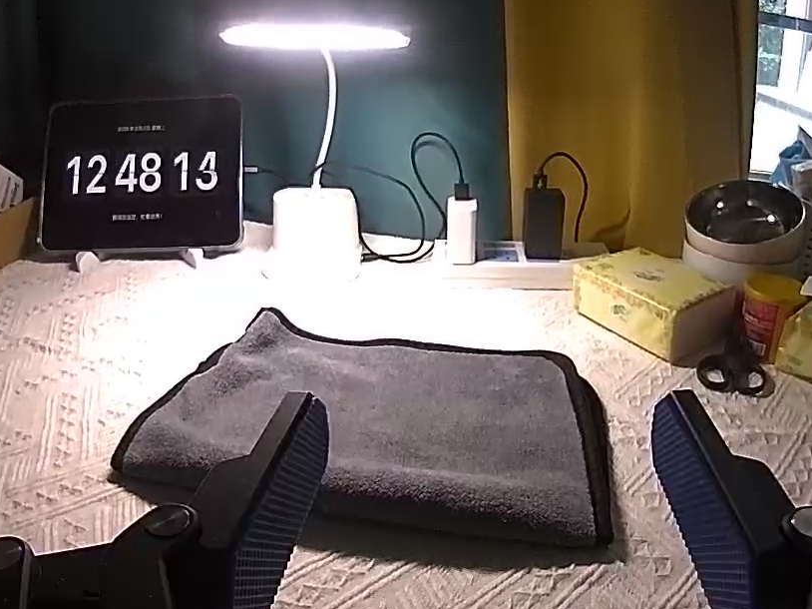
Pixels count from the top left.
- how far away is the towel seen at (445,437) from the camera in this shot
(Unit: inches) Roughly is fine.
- ~15 inches.
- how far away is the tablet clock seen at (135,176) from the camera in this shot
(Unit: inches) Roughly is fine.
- ~24 inches.
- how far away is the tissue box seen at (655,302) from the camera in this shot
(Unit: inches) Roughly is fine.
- ~19 inches.
